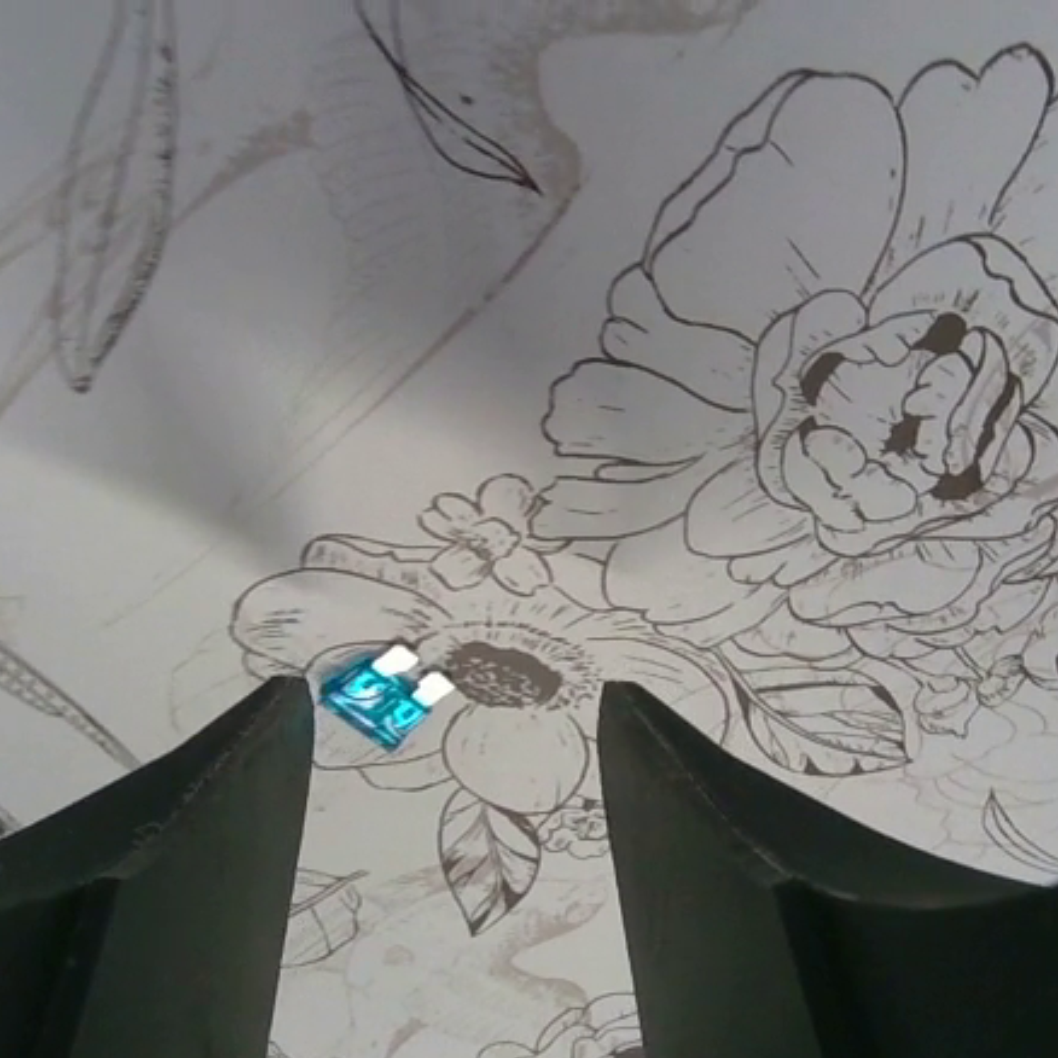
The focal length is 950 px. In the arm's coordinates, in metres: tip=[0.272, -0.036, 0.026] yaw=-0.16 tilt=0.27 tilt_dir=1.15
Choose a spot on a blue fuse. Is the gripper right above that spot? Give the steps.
Blue fuse: pixel (373, 694)
Spot straight below the gripper: (418, 610)
Error right in the picture ≈ -0.009 m
Error up in the picture ≈ -0.019 m
Picture right, in the arm's axes = (cos(yaw), sin(yaw)) = (cos(-0.16), sin(-0.16)) = (0.987, -0.159)
Picture up, in the arm's axes = (-sin(yaw), cos(yaw)) = (0.159, 0.987)
Move = error right × picture right + error up × picture up = -0.009 × (0.987, -0.159) + (-0.019) × (0.159, 0.987) = (-0.012, -0.017) m
Goal = tip + move = (0.272, -0.036) + (-0.012, -0.017) = (0.260, -0.053) m
Length of the move = √((-0.012)² + (-0.017)²) = 0.021 m
Lined up (within 0.02 m)? 0.021 ≥ 0.02, so no
